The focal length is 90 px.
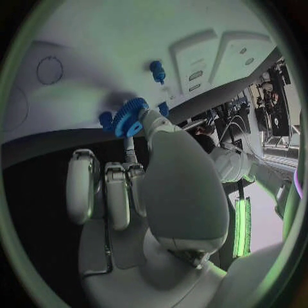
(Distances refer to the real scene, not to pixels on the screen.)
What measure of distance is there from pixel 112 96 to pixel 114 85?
19 mm

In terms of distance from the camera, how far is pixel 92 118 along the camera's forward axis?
0.116 meters

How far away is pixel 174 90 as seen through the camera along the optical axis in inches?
5.76

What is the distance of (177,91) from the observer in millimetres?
154

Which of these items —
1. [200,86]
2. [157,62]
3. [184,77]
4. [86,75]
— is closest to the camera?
[86,75]

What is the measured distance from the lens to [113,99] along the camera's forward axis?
4.07 inches

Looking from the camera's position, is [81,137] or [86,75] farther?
[81,137]

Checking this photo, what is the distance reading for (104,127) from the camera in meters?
0.122

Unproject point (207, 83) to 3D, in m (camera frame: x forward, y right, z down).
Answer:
(0.141, 0.121, -0.120)

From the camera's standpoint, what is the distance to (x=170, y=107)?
0.230m

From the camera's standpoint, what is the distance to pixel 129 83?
0.091m

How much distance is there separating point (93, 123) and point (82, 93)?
72mm

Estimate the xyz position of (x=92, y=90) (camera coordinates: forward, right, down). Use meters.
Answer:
(0.071, -0.062, -0.054)

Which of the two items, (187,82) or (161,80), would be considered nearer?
(161,80)

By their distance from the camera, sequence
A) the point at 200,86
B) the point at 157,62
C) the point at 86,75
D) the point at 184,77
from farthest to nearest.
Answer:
the point at 200,86 > the point at 184,77 > the point at 157,62 > the point at 86,75

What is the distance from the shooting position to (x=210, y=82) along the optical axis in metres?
0.138

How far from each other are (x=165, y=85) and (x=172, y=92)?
36 millimetres

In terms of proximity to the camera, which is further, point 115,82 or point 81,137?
point 81,137

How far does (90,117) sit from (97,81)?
0.206 ft

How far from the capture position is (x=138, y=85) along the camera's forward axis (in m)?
0.101

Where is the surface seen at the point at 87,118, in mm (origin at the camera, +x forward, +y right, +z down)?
(110, -99, -43)

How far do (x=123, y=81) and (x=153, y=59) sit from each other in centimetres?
3.9
